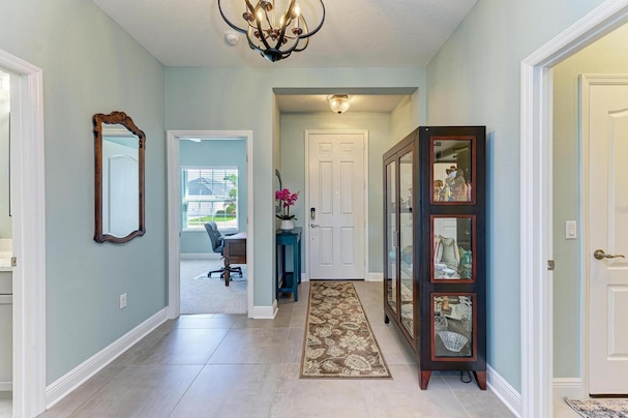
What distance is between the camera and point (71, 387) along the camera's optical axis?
80.0 inches

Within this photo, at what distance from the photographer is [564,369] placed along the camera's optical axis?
184 cm

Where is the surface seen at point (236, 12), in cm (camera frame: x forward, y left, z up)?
(232, 61, 155)

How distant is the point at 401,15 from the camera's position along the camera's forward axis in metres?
2.32

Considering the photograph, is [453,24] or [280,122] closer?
[453,24]

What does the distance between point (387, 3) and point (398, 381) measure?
2775 mm

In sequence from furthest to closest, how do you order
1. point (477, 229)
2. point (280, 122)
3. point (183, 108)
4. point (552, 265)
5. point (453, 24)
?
point (280, 122), point (183, 108), point (453, 24), point (477, 229), point (552, 265)

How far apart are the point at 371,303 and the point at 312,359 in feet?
5.01

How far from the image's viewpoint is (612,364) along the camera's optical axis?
1.84m

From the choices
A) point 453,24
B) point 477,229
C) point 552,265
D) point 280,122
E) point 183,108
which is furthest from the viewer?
point 280,122

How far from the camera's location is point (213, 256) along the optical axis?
23.8 feet

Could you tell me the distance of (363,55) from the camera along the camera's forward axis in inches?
116

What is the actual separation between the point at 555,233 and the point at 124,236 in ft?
10.7

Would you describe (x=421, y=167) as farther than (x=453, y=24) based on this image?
No

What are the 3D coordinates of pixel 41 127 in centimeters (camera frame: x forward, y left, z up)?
(183, 166, 49)

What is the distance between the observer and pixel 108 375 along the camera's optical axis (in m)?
2.21

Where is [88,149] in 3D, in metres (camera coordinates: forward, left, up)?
(2.21, 1.67, 0.44)

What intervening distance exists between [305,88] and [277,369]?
2.77 m

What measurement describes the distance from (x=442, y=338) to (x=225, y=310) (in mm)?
2514

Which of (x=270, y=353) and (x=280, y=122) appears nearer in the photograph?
(x=270, y=353)

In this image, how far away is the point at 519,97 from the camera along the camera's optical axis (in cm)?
171

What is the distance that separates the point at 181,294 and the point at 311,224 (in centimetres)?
218

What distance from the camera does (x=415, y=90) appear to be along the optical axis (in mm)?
3325
